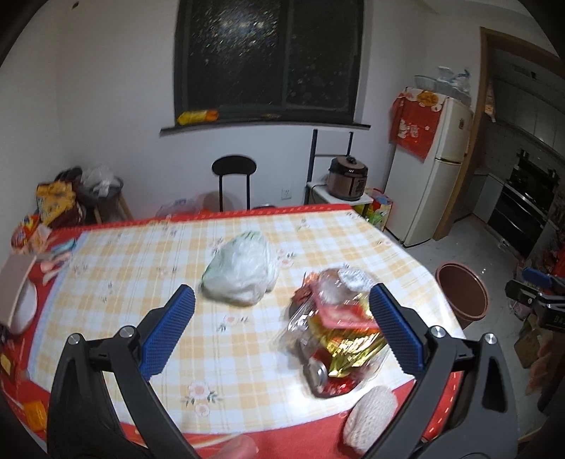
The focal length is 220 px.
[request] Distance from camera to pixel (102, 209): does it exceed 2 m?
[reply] no
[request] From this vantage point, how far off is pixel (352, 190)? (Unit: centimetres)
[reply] 142.6 cm
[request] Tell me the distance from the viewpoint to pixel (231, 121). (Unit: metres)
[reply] 1.244 m
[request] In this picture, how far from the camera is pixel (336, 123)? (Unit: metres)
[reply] 1.539 m
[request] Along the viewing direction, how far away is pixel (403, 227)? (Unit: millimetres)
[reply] 1767 mm
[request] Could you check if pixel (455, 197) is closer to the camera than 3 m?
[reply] yes
